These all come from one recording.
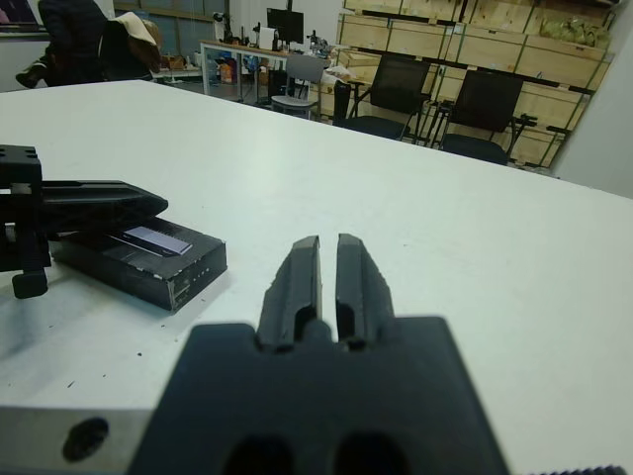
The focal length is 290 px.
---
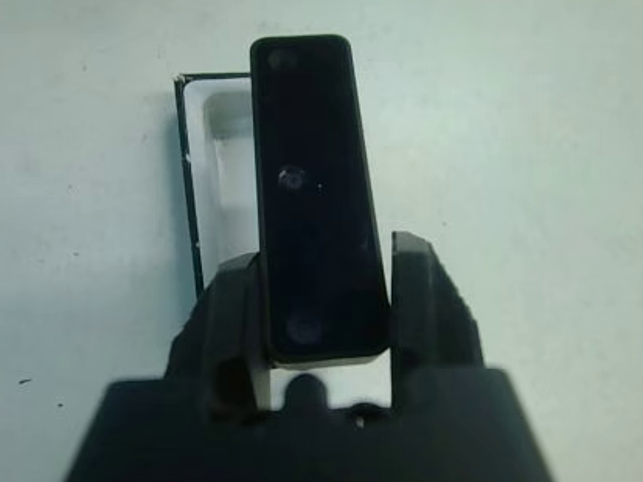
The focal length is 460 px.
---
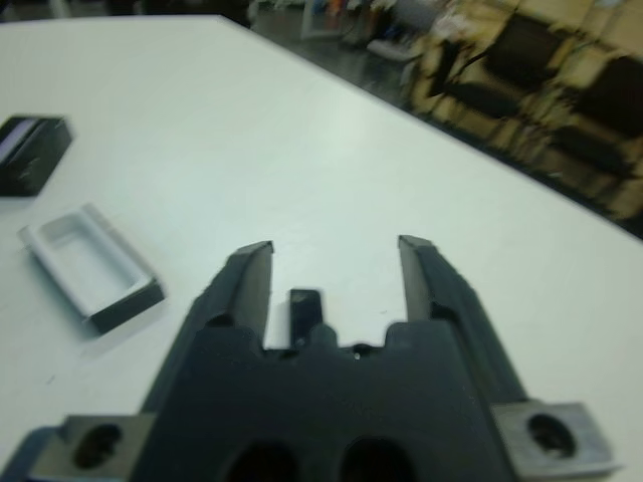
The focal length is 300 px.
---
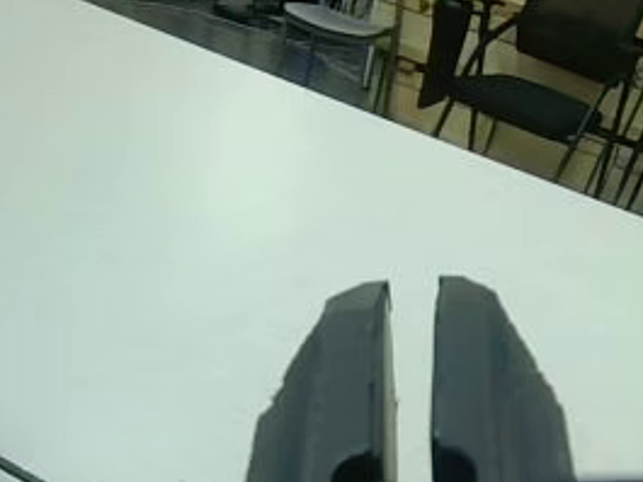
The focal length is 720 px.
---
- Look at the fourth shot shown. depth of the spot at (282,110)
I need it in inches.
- Roughly 26 inches from the viewpoint.
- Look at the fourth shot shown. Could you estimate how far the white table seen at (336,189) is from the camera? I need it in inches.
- Its depth is about 21 inches.
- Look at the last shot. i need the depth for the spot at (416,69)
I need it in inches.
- Its depth is about 113 inches.
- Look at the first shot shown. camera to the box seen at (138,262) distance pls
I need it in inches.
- It's about 7 inches away.
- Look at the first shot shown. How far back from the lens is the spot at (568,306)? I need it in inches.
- It's about 9 inches away.
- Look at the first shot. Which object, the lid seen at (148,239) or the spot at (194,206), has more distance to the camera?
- The spot at (194,206) is more distant.
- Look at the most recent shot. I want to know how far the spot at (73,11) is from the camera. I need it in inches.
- I'd say 32 inches.
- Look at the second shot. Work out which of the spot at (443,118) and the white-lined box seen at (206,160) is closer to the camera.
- The white-lined box seen at (206,160) is closer to the camera.
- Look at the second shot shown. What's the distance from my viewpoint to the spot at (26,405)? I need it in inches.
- Close to 6 inches.
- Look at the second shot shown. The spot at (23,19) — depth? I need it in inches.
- The depth is 7 inches.
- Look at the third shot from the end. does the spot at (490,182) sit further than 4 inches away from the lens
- Yes
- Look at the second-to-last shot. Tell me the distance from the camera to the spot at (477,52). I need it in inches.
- Looks like 85 inches.
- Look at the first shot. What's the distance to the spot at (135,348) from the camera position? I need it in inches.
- It's 6 inches away.
